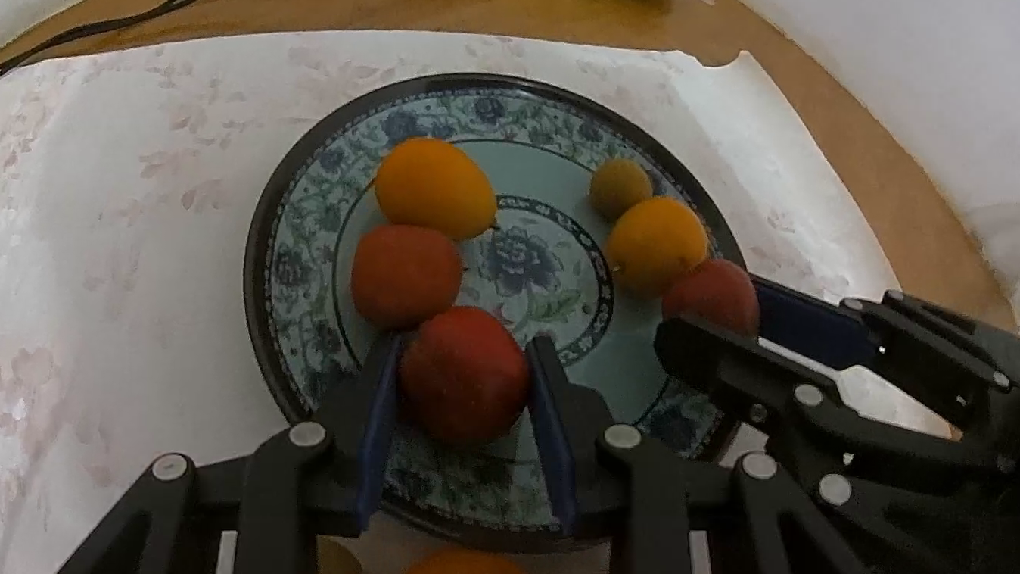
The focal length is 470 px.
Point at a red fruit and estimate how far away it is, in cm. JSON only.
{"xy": [463, 372], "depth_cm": 10.0}
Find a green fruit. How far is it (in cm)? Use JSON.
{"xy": [337, 563], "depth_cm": 8.4}
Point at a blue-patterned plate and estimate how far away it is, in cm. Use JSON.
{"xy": [539, 269], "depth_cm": 15.7}
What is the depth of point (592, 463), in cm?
7.2
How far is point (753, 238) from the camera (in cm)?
19.1
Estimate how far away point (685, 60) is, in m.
0.280
